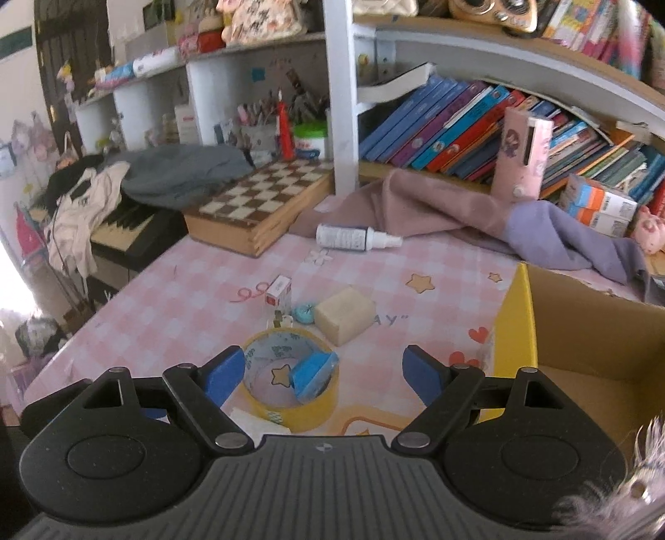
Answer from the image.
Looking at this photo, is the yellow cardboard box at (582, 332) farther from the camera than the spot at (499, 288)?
no
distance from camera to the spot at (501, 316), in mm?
Close to 242 mm.
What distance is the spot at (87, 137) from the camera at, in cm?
That's 98.0 cm.
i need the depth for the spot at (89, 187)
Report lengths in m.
It's 0.581 m away.
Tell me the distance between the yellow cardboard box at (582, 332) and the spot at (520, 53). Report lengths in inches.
~19.1 in
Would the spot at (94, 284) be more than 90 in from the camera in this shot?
no
